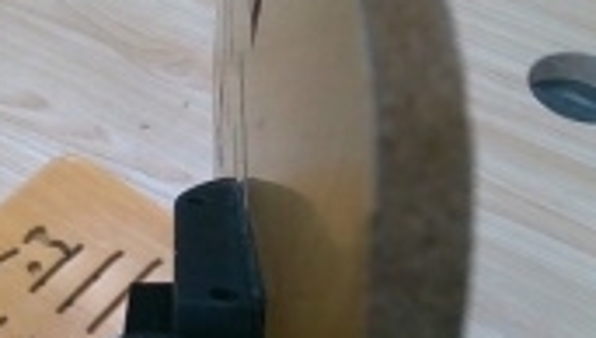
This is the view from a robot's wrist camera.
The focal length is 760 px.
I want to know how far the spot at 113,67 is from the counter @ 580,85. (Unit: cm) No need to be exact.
roughly 23cm
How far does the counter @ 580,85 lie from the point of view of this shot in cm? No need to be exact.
About 40cm from the camera.
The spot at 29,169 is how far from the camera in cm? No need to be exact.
I'd estimate 33cm.
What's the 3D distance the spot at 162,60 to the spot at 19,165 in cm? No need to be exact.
Roughly 9cm in a straight line.
